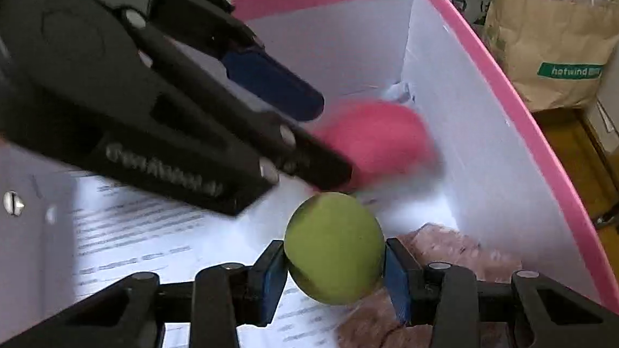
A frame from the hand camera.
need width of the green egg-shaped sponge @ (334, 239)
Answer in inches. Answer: 1.3 inches.
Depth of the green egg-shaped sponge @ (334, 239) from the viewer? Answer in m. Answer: 0.128 metres.
